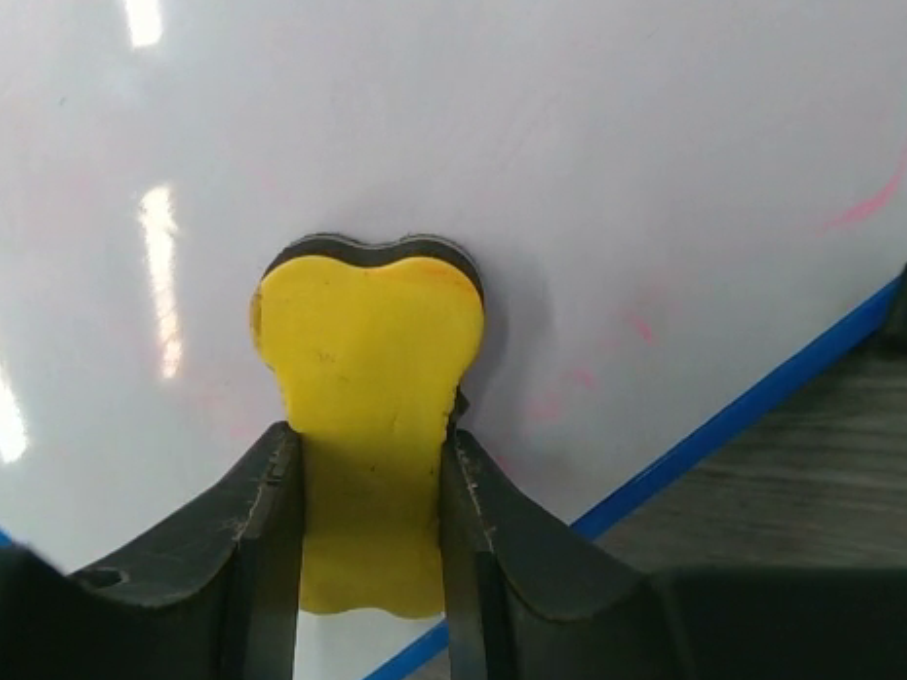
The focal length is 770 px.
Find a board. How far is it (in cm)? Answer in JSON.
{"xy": [691, 117], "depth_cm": 13.5}
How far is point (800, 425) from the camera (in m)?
0.166
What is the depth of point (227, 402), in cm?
16.3
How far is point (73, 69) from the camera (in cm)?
13.9
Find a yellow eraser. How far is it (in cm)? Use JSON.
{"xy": [367, 332], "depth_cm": 12.7}
